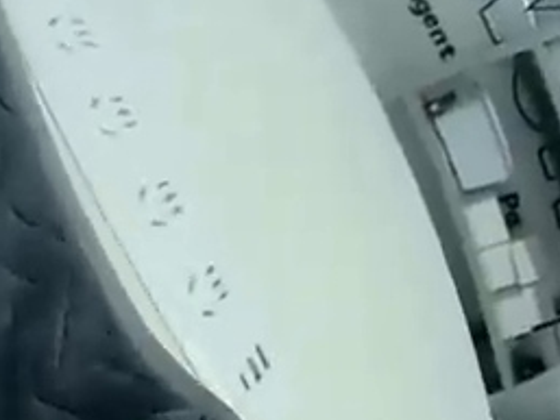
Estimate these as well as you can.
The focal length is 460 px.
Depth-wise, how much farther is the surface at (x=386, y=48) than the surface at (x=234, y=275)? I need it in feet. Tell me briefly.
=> 6.6 ft.
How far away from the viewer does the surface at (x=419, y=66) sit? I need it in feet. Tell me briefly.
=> About 7.2 ft from the camera.
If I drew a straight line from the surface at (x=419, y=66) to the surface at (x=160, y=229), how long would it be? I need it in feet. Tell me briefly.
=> Somewhere around 7.5 ft.
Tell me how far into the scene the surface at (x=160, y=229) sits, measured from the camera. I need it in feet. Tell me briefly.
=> That's 0.6 ft.
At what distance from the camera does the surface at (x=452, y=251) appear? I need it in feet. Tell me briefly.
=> The camera is 7.6 ft from the surface at (x=452, y=251).
